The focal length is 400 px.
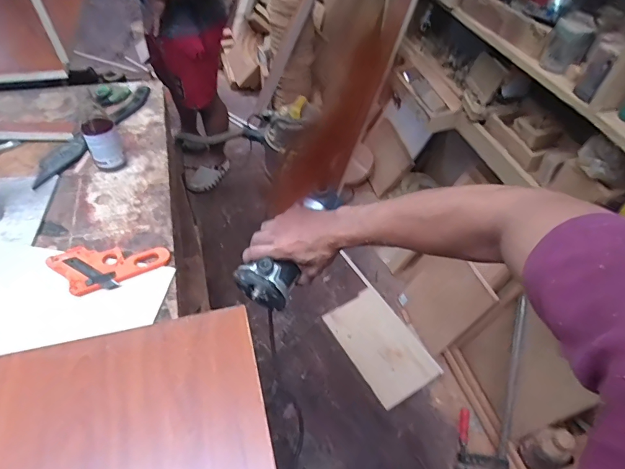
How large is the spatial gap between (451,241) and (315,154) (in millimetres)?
1463

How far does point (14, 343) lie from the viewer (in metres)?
0.55

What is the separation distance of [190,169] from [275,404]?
1.25 meters

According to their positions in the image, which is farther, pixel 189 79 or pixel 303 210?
pixel 189 79

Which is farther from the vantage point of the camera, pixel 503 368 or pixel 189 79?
pixel 189 79

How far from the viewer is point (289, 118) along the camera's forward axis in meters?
1.74

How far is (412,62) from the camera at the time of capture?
1.50 m

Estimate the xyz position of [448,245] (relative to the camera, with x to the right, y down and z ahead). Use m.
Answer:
(0.154, 0.013, 0.448)

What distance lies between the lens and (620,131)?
0.77 meters

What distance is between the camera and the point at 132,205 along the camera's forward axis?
76.0 centimetres

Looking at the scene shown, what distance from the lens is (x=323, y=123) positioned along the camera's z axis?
1777 millimetres

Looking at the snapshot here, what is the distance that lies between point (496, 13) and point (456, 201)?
34.57 inches

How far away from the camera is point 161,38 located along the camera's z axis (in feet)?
4.70

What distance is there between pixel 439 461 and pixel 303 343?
22.53 inches

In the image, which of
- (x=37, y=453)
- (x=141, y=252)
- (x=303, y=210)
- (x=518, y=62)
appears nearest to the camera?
(x=37, y=453)

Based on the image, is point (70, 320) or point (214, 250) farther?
point (214, 250)

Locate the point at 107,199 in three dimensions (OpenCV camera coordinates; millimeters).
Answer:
(-398, -68, 768)

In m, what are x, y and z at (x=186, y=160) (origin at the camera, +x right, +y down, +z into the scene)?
(-0.644, -0.378, 2.018)

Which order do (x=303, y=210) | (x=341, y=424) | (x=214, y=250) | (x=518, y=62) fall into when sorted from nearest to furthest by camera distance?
(x=303, y=210) < (x=518, y=62) < (x=341, y=424) < (x=214, y=250)

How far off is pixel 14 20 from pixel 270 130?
0.94 m

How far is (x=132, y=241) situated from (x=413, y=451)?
42.82 inches

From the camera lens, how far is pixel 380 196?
6.742ft

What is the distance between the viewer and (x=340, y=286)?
163.7 cm
